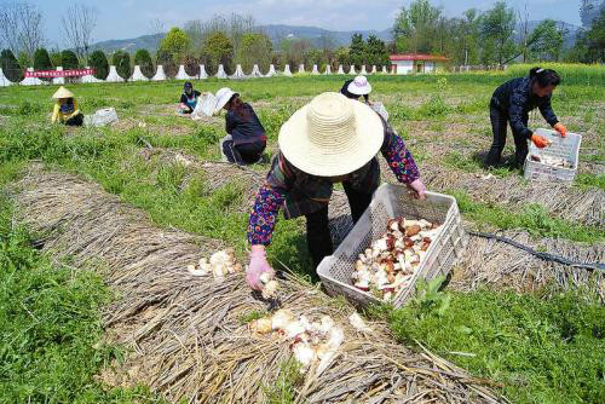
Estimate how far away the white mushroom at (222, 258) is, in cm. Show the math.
Edge pixels: (209, 258), (235, 259)
Actual span: about 18.2 cm
Apparent span = sqrt((235 - 209)^2 + (259 - 258)^2) = 26 px
Focal length: about 440 px
Distance from the camera = focal length * actual span / apparent span = 440 * 18.2 / 26 = 308.0 cm
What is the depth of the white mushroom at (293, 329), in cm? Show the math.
Edge pixels: (284, 334), (303, 324)
Actual span: about 11.1 cm
Apparent span = sqrt((303 - 284)^2 + (334 - 324)^2) = 21 px
Distance from the camera = focal length * actual span / apparent span = 440 * 11.1 / 21 = 232.6 cm
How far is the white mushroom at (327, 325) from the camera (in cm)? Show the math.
Edge pixels: (327, 315), (327, 332)
Actual span: about 9.1 cm
Apparent span = 332 - 315 = 17 px
Distance from the camera = focal length * actual span / apparent span = 440 * 9.1 / 17 = 235.5 cm
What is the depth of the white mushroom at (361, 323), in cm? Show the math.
Edge pixels: (352, 313), (368, 332)
Actual span: about 13.5 cm
Apparent span = sqrt((368 - 352)^2 + (332 - 313)^2) = 25 px
Distance from the camera = focal length * actual span / apparent span = 440 * 13.5 / 25 = 237.6 cm
